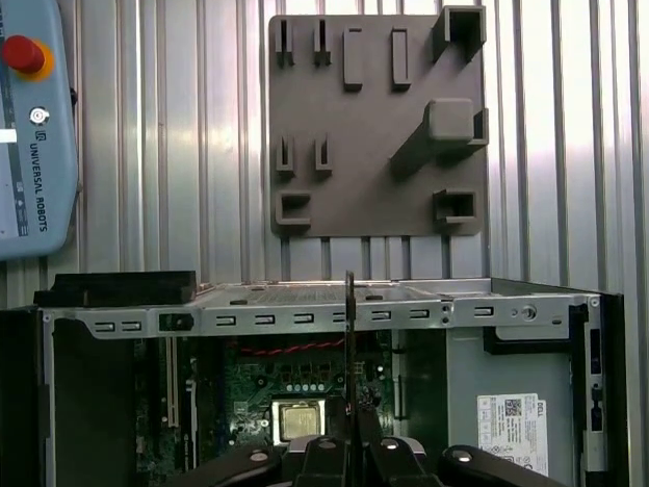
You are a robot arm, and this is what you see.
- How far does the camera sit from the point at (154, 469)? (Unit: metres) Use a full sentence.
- The camera is separated from the point at (154, 469) by 0.380m.
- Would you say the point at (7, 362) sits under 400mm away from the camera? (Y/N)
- Y
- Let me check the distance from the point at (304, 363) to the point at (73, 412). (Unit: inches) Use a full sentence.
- The 3D distance between the point at (304, 363) and the point at (73, 412) comes to 7.5in.
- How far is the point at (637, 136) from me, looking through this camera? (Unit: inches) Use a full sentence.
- The distance from the camera to the point at (637, 136) is 16.2in.
